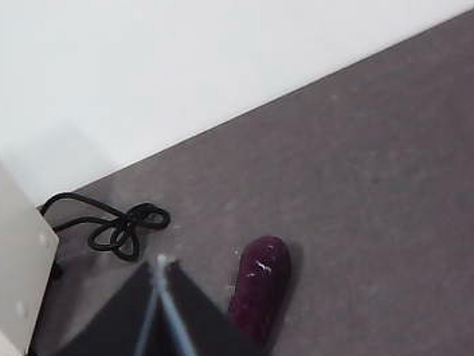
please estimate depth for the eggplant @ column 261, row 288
It's roughly 504 mm from the lens.

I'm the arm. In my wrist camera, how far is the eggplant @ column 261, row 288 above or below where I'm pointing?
Nudge it 211 mm down.

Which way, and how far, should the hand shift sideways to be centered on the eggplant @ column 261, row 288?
82 mm right, roughly.

